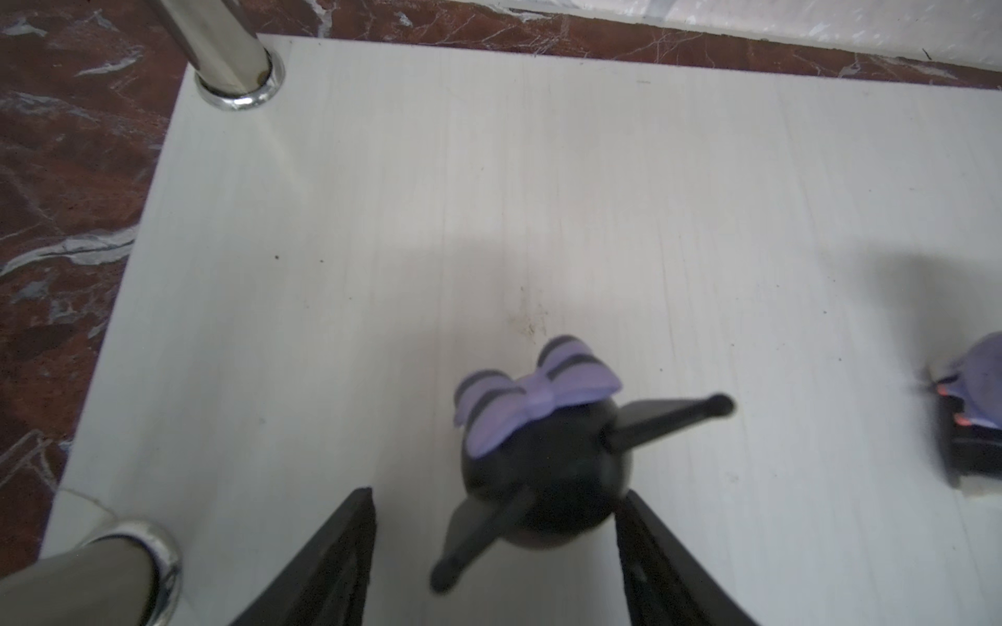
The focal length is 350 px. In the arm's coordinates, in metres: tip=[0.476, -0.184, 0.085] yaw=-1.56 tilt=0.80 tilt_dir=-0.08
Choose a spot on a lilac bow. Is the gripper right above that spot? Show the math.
Lilac bow: at (538, 396)
Spot straight below the gripper: (498, 509)
Gap right in the image ~ 0.003 m
Gap up in the image ~ 0.023 m
Image right, in the arm's axes = (cos(yaw), sin(yaw)) = (cos(-1.56), sin(-1.56)) = (0.011, -1.000)
Image up, in the arm's axes = (-sin(yaw), cos(yaw)) = (1.000, 0.011)
Move = gap right * image right + gap up * image up = 0.003 * (0.011, -1.000) + 0.023 * (1.000, 0.011) = (0.023, -0.003) m
Goal = tip + move = (0.476, -0.184) + (0.023, -0.003) = (0.499, -0.187) m
Distance to move = sqrt(0.023**2 + (-0.003)**2) = 0.023 m
Lined up (within 0.02 m)? 0.023 >= 0.02, so no
